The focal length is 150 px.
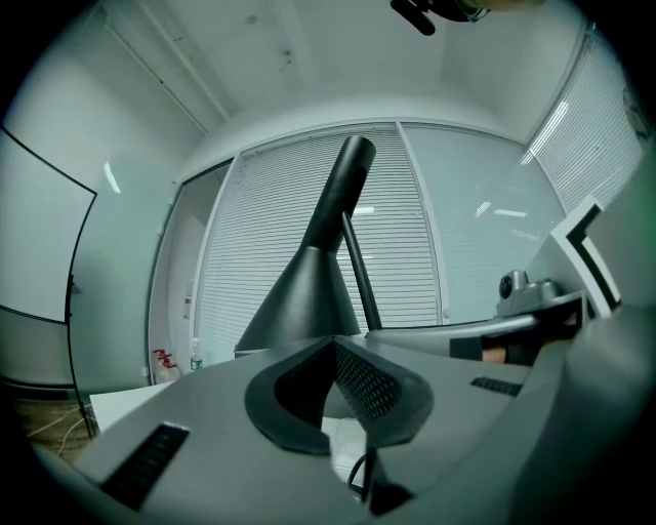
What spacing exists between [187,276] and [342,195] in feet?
5.042

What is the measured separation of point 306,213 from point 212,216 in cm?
65.0

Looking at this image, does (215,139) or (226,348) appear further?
(215,139)

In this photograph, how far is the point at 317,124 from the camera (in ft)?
2.877

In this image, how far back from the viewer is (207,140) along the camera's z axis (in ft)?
4.037

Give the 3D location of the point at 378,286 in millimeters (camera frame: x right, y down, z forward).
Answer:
(193, 96, 587)

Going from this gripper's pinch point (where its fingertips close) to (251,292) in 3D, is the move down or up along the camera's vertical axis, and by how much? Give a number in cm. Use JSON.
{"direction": "down", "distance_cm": 9.2}

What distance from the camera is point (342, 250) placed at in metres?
0.651

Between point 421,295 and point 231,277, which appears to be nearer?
point 421,295

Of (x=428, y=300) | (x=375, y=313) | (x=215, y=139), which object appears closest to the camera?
(x=375, y=313)

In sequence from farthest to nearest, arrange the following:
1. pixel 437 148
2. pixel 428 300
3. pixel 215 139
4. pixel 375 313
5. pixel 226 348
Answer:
pixel 215 139 → pixel 437 148 → pixel 226 348 → pixel 428 300 → pixel 375 313

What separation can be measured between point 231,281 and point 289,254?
1.149 ft

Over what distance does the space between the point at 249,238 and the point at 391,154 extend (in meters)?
0.912

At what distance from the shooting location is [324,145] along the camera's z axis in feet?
2.803

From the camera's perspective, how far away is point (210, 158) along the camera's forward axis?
1064mm

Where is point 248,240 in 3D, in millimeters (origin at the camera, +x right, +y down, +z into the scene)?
(-428, -115, 759)

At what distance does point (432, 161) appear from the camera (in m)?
0.678

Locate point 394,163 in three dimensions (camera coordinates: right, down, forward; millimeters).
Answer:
(349, -535, 720)

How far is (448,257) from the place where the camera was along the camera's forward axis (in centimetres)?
55.3

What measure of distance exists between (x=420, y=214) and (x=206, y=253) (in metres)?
1.171

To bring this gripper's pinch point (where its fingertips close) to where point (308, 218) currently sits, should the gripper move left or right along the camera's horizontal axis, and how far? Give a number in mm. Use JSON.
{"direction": "left", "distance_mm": 112}

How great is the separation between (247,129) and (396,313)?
1.813m

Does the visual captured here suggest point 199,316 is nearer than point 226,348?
No

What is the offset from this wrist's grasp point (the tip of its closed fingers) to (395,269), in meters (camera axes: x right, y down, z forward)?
(0.254, -0.025, 0.481)

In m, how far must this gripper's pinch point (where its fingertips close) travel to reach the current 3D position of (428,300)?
0.577

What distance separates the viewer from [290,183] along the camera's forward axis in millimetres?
810

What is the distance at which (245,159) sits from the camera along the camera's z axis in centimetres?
97.8
